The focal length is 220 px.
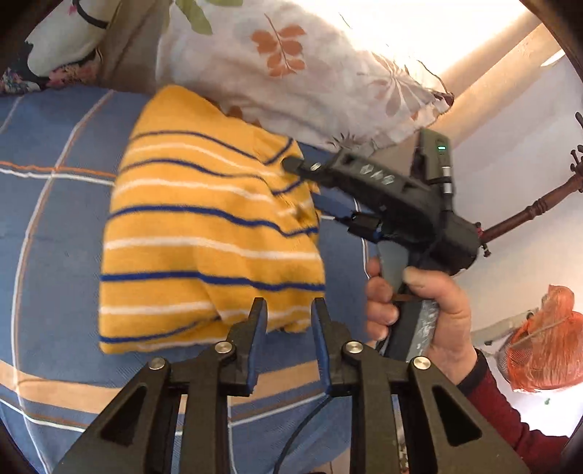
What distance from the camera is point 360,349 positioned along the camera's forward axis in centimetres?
7.7

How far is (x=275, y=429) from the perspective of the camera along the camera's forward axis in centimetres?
16.9

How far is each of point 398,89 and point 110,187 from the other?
43.3cm

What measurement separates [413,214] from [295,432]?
9.23 inches

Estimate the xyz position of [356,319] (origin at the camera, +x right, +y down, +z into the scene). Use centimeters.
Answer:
(8.8, 10.1, 28.5)

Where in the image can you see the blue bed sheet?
(55,153)

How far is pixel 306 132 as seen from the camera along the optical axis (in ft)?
1.22

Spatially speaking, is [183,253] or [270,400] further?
[270,400]

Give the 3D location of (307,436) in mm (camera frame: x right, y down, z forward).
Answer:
(18, 204, 175)

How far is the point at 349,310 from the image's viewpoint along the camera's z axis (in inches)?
11.21

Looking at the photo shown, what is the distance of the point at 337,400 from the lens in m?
0.21

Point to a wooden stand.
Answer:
(528, 212)

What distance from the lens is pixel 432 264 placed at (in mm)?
155

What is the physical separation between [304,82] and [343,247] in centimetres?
25.3

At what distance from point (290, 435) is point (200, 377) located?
0.623 ft

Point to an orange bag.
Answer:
(543, 339)

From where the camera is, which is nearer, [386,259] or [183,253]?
[183,253]

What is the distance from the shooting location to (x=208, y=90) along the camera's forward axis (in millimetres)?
271

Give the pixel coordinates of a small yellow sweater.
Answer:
(204, 237)

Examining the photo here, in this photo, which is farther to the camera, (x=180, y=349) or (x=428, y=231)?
(x=180, y=349)

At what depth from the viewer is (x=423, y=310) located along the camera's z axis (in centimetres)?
14.7
